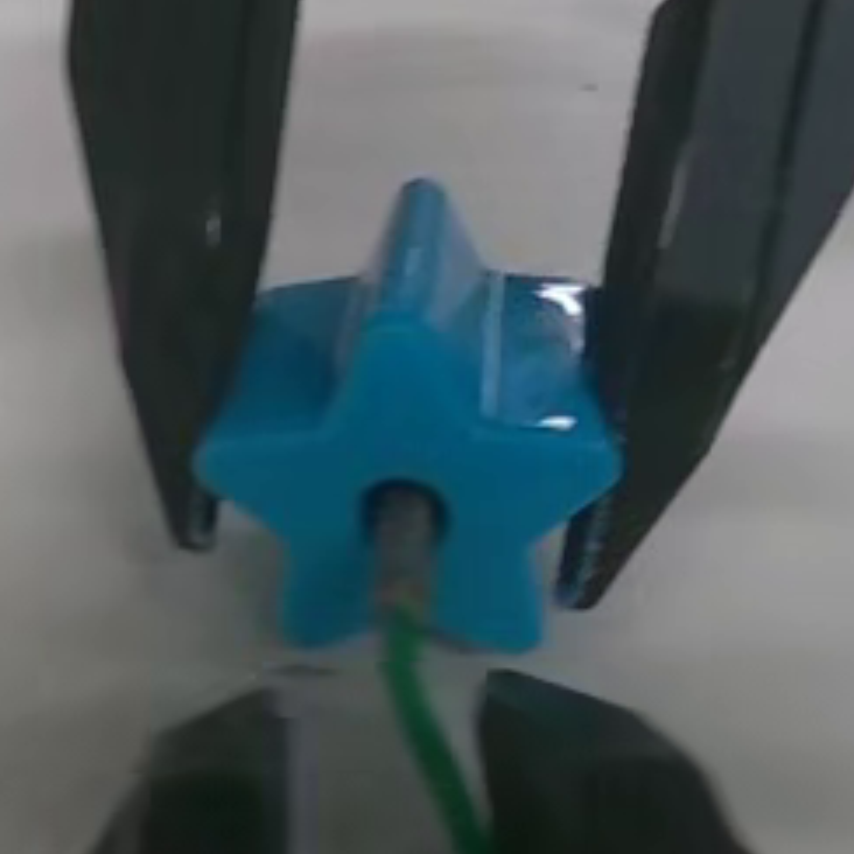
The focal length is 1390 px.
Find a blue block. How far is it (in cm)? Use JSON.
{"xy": [428, 369], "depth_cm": 10.3}
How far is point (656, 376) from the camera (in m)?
0.11
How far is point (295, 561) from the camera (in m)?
0.12
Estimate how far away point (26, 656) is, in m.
0.12
